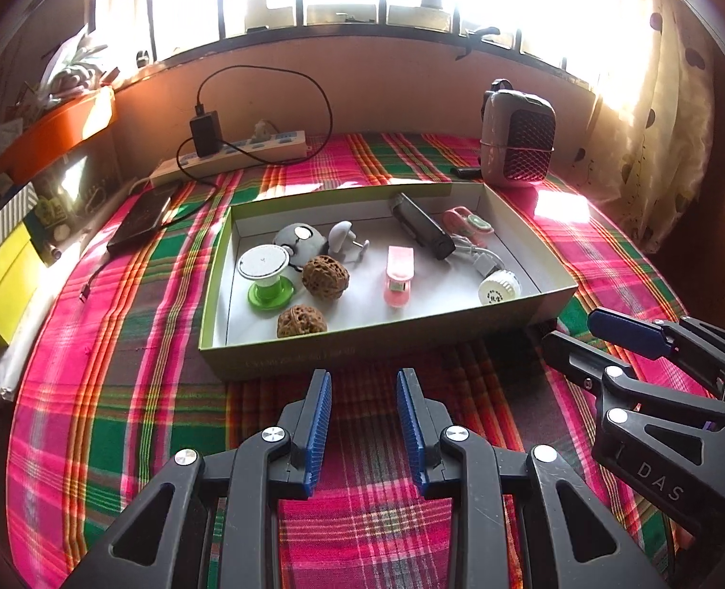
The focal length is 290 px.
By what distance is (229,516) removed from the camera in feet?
0.147

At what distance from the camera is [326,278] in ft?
0.591

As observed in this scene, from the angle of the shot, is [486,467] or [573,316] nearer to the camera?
[486,467]

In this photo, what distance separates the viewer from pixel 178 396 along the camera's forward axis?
14.7 cm

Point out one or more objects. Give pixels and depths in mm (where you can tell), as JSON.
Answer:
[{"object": "shallow green-sided box", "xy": [363, 346], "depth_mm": 152}, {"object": "green-and-white spool", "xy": [265, 275], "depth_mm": 169}, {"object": "curtain", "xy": [649, 122]}, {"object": "white round cap", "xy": [499, 288], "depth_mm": 176}, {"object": "phone", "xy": [141, 220], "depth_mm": 269}, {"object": "pink clip", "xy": [399, 277], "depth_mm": 179}]

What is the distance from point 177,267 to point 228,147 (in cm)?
26.6

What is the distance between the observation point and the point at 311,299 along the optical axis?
0.199 meters

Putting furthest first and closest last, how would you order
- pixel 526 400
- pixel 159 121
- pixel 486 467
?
pixel 159 121, pixel 526 400, pixel 486 467

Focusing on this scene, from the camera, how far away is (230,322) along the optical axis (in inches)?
7.21

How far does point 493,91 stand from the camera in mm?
293

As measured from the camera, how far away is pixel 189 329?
181 mm

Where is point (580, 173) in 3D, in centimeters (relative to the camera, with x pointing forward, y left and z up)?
(55.8, -56.2, 31.9)

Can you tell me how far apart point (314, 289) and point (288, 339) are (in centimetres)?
5.9

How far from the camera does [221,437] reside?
0.435ft

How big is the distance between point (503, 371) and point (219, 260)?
0.199 m

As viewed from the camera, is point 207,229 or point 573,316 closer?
point 573,316

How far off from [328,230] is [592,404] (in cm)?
25.0

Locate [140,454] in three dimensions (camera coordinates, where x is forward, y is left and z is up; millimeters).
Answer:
(117, 132, -93)
